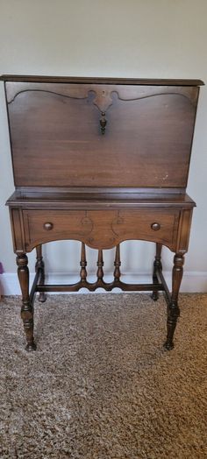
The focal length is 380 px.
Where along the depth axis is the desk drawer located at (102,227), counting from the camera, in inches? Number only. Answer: 63.6
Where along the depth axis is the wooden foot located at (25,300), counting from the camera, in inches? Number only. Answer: 67.6
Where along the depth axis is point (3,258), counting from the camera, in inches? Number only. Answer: 84.6
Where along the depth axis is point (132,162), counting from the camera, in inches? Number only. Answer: 64.1
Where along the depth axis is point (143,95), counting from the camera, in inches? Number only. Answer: 60.7
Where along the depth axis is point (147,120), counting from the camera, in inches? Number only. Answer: 62.3
